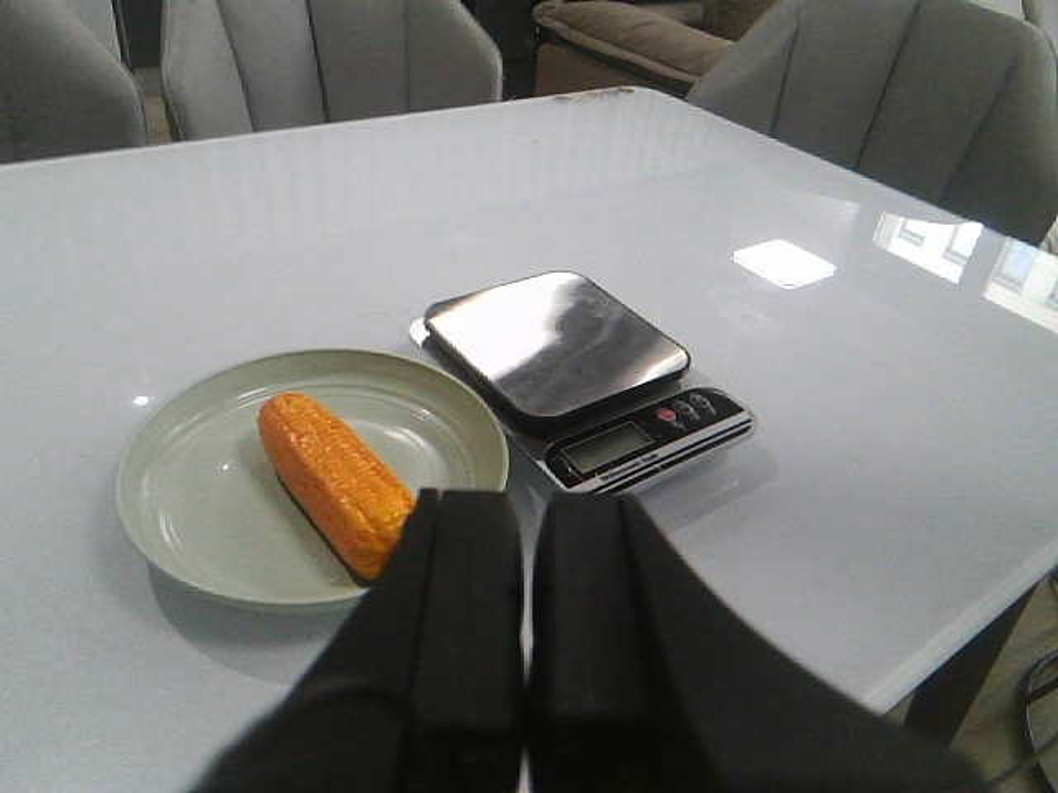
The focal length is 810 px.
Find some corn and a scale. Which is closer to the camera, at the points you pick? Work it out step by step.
Corn: pixel (351, 494), depth ≈ 38.5 cm
Scale: pixel (592, 392), depth ≈ 48.4 cm
Comparison: 38.5 < 48.4
Closer: corn
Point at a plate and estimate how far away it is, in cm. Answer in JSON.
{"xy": [207, 511], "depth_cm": 41.6}
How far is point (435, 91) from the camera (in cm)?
121.5
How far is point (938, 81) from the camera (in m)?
1.029
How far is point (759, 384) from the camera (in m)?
0.577
